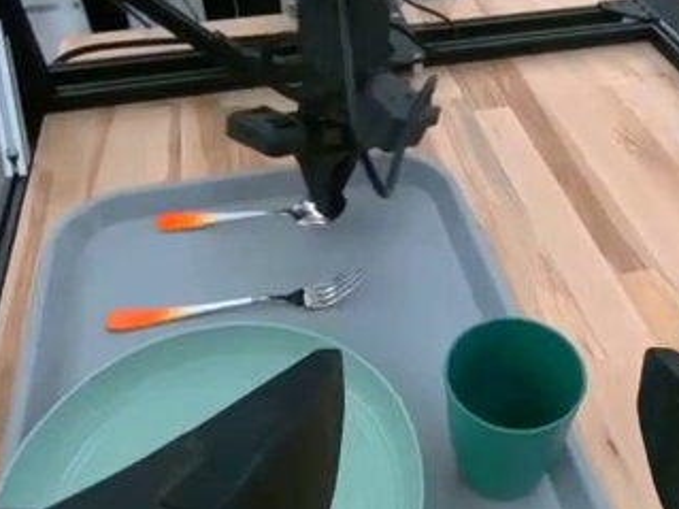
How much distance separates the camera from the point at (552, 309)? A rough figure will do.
54 cm
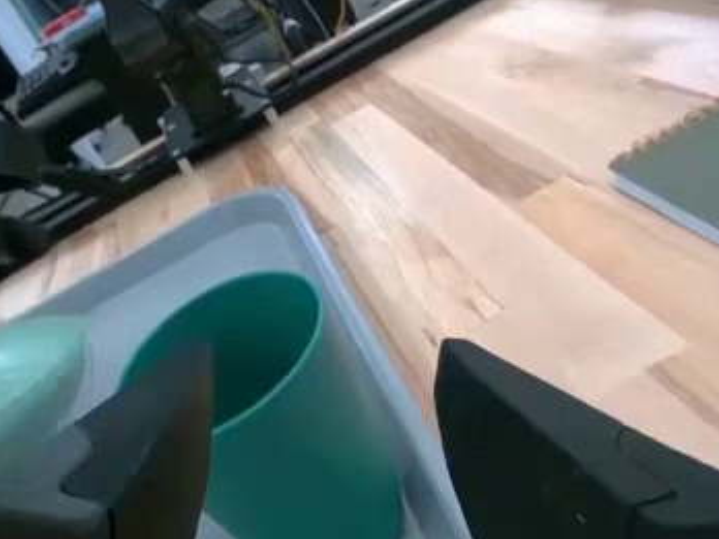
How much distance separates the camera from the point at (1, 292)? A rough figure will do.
69 cm
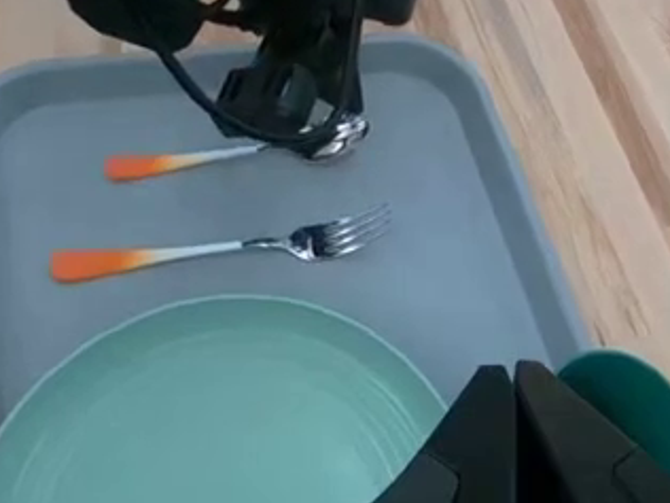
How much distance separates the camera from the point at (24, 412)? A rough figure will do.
37 cm
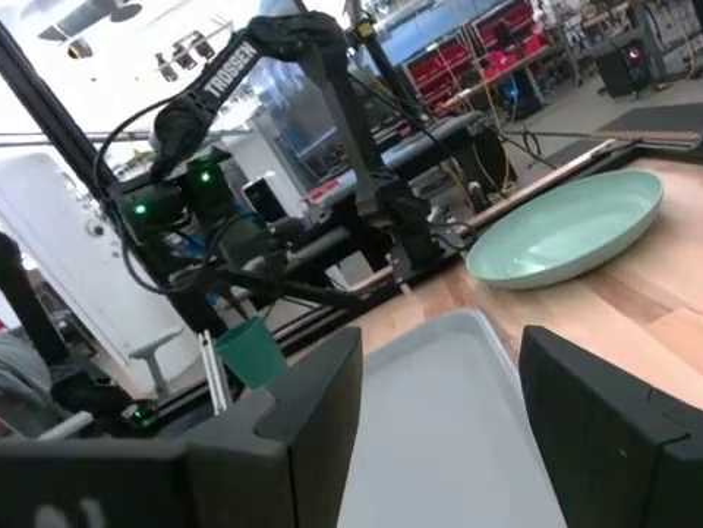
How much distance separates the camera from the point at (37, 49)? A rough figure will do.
382 cm
